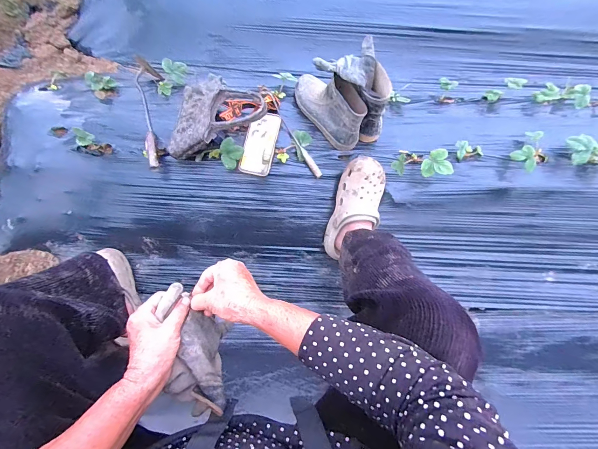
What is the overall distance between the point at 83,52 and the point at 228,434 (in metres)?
1.283

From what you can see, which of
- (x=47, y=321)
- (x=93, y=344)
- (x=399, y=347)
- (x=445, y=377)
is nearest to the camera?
(x=445, y=377)

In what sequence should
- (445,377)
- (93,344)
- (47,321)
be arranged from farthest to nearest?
(93,344), (47,321), (445,377)

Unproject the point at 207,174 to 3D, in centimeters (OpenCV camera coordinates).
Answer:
(-23.1, -12.4, 76.5)

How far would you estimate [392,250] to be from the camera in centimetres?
60.2

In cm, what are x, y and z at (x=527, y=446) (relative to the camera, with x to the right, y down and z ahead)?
(40.1, 39.1, 57.0)

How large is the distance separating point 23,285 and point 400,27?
1425 millimetres

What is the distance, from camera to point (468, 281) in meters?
0.878

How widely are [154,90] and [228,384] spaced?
0.728 meters

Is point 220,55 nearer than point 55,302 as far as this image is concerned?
No

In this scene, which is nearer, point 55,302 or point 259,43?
point 55,302

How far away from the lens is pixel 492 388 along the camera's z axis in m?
0.649

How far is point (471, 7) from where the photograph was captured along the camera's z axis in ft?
3.936

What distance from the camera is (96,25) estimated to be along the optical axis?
1.050m

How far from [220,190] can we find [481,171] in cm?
66.2

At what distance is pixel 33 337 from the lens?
0.363m

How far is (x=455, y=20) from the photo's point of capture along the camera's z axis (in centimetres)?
123.0

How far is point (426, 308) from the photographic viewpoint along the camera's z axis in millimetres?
402

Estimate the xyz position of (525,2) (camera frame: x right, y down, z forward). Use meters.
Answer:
(0.825, -0.813, 1.183)

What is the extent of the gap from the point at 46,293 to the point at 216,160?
43.5cm

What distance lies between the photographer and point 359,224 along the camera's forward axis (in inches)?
29.05

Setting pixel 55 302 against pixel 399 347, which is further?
pixel 55 302

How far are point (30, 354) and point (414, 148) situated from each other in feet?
2.749
